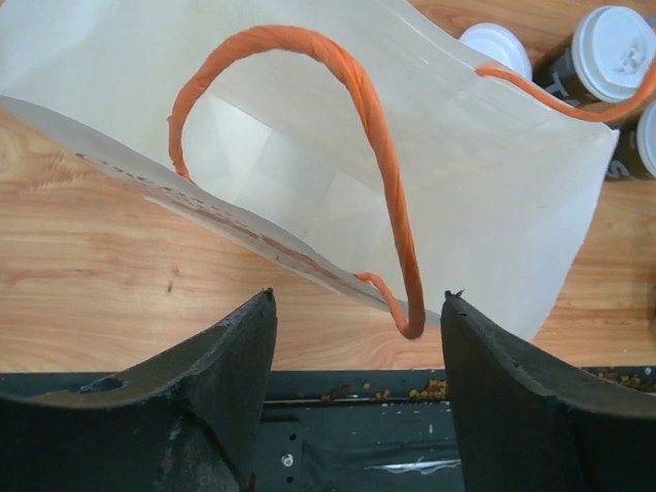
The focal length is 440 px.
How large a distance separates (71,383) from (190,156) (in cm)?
21.9

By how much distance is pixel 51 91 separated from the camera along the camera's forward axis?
0.523 ft

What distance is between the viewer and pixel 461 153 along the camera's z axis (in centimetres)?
27.3

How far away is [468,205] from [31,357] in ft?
1.20

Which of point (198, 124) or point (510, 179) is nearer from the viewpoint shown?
point (510, 179)

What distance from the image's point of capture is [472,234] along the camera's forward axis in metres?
0.26

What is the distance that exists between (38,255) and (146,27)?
247 mm

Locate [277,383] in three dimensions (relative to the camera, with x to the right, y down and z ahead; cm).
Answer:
(-4.8, 13.3, 43.1)

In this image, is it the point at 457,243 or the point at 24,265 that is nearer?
the point at 457,243

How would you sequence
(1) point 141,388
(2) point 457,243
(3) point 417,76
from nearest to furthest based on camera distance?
(1) point 141,388
(3) point 417,76
(2) point 457,243

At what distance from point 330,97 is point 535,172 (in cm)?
14.7

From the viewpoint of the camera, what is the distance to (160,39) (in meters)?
0.24

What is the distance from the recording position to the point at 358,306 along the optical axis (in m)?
0.44

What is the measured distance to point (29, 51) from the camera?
146 mm

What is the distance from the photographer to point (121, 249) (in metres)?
0.39

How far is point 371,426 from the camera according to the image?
0.44 meters

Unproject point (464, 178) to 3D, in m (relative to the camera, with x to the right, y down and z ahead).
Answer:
(0.096, -0.047, 0.303)
